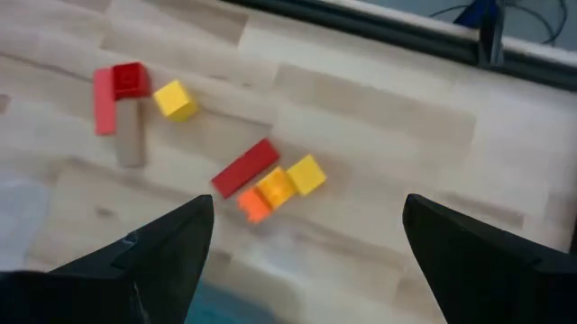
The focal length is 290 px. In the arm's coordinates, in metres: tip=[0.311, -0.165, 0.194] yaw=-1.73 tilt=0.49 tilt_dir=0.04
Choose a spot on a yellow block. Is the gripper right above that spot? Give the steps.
Yellow block: pixel (275, 185)
Going straight down, the gripper lands at: (317, 201)
Offset right in the image ≈ -0.041 m
Offset up in the image ≈ 0.016 m
Image right, in the arm's axes = (cos(yaw), sin(yaw)) = (cos(-1.73), sin(-1.73)) = (-0.159, -0.987)
Image up, in the arm's axes = (-sin(yaw), cos(yaw)) = (0.987, -0.159)
Move = offset right · image right + offset up · image up = -0.041 · (-0.159, -0.987) + 0.016 · (0.987, -0.159) = (0.022, 0.038) m
New position = tip + move = (0.311, -0.165) + (0.022, 0.038) = (0.333, -0.127) m
Distance to move = √(0.022² + 0.038²) = 0.044 m
Lined up (within 0.02 m)? 0.044 ≥ 0.02, so no
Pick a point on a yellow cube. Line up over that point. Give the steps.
Yellow cube: pixel (177, 103)
Going straight down, the gripper lands at: (317, 201)
Offset right in the image ≈ -0.144 m
Offset up in the image ≈ 0.100 m
Image right, in the arm's axes = (cos(yaw), sin(yaw)) = (cos(-1.73), sin(-1.73)) = (-0.159, -0.987)
Image up, in the arm's axes = (-sin(yaw), cos(yaw)) = (0.987, -0.159)
Move = offset right · image right + offset up · image up = -0.144 · (-0.159, -0.987) + 0.100 · (0.987, -0.159) = (0.122, 0.126) m
New position = tip + move = (0.311, -0.165) + (0.122, 0.126) = (0.433, -0.039) m
Distance to move = √(0.122² + 0.126²) = 0.175 m
Lined up before the move (within 0.02 m)? 0.175 ≥ 0.02, so no
